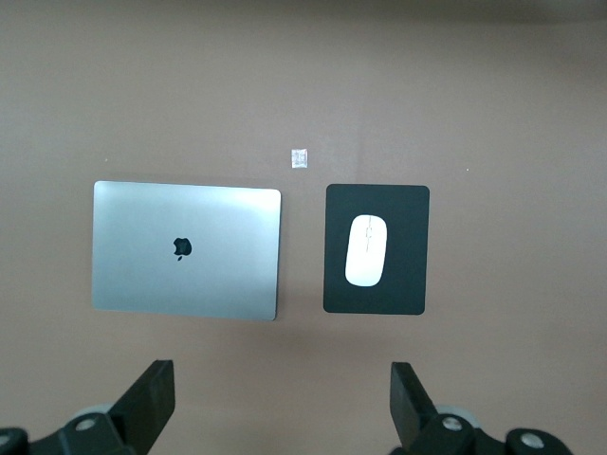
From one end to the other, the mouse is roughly 11.5 centimetres.
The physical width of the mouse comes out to 5.7 centimetres.
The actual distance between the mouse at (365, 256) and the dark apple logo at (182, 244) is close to 29.4 centimetres.
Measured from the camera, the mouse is 58.8 centimetres away.
